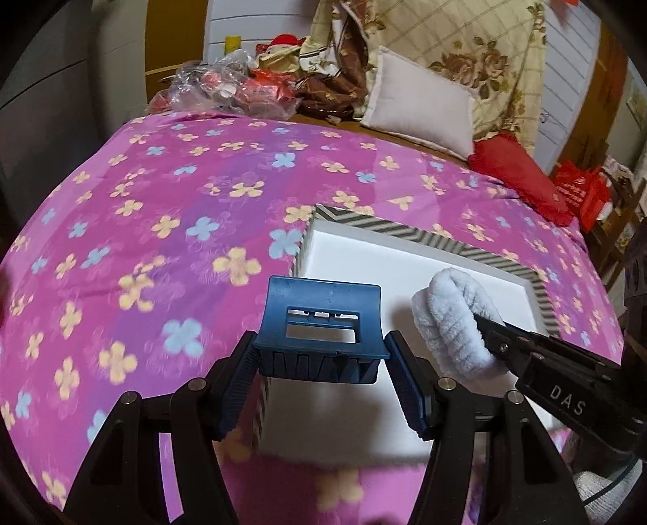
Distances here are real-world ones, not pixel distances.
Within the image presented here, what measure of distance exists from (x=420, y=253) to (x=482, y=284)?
0.10 metres

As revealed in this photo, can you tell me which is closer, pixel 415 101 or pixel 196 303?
pixel 196 303

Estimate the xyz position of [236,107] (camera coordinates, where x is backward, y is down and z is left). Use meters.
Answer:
(-0.563, -0.467, 0.248)

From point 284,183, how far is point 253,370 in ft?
0.95

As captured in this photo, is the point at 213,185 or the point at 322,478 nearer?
the point at 322,478

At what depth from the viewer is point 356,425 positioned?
16.0 cm

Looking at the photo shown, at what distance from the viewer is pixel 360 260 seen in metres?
0.26

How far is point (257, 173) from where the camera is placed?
0.34 metres

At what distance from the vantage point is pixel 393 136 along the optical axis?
674mm

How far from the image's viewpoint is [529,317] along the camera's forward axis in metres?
0.25

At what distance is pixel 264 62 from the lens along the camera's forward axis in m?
0.60

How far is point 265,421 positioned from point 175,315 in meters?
0.12

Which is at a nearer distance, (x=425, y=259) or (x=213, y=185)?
(x=425, y=259)

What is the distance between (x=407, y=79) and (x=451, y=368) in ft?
2.94

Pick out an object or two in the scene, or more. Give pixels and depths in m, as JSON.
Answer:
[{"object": "scrunchie", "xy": [449, 319], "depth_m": 0.140}, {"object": "striped box", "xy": [425, 238], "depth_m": 0.262}, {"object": "red cushion", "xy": [522, 178], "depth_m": 0.536}, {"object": "pink flowered bedspread", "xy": [162, 226], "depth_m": 0.250}]

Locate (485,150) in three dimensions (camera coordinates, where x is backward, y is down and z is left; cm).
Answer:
(-63.4, -40.6, -54.5)

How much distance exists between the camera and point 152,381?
0.15 meters

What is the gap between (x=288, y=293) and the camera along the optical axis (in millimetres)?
129
